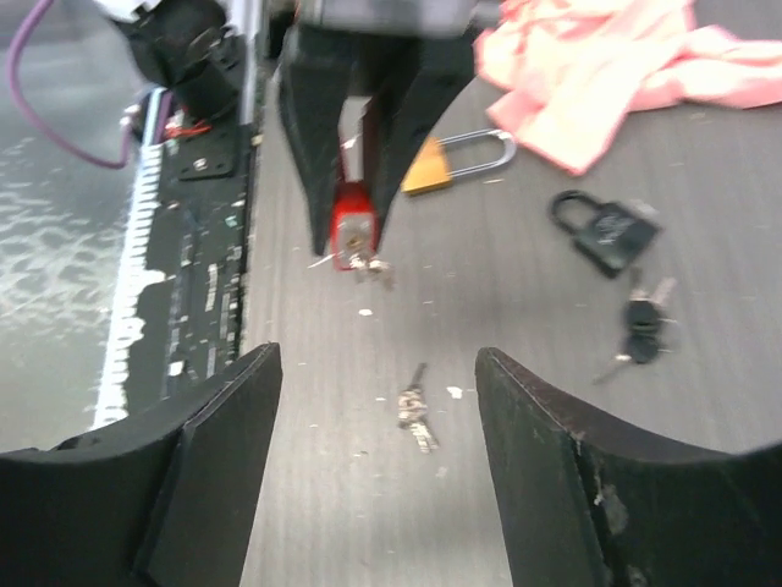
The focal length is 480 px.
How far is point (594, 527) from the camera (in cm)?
6.7
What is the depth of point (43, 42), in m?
0.635
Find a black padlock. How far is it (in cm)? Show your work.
Pixel: (617, 235)
Edge pixels: (576, 249), (617, 204)
Apparent size = √((617 − 576)² + (249 − 204)²) = 61 px
True size ≈ 5.2 cm
Distance = focal length × true size ÷ apparent size = 480 × 5.2 ÷ 61 = 40.9 cm
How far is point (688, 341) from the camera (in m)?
0.389
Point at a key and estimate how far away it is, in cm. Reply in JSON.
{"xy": [642, 349], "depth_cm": 38.5}
